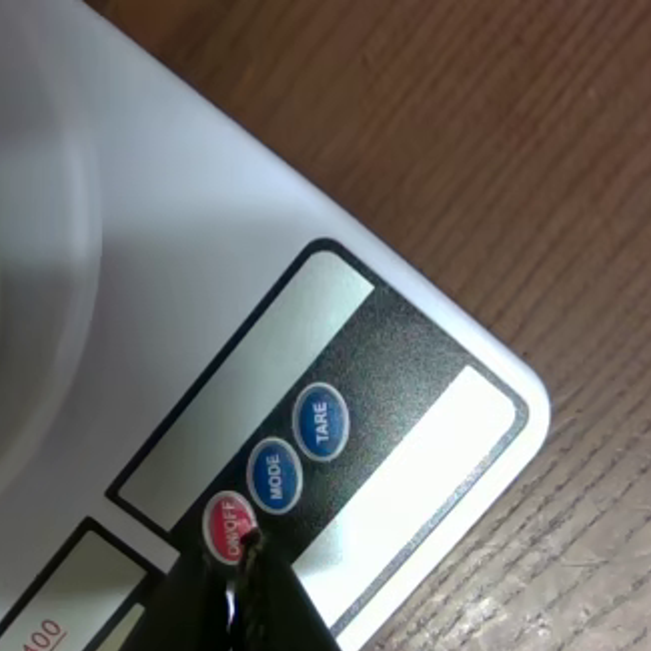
Input: how long is the TARE button at column 321, row 413
Reply in plain English.
Output: It comes to about 1.6 cm.
Input: How wide does the TARE button at column 321, row 413 measure? Reply in plain English.
Output: Probably around 1.1 cm.
Input: Give me the range from the camera to the white scale. Reply in plain English.
Output: Approximately 12.7 cm.
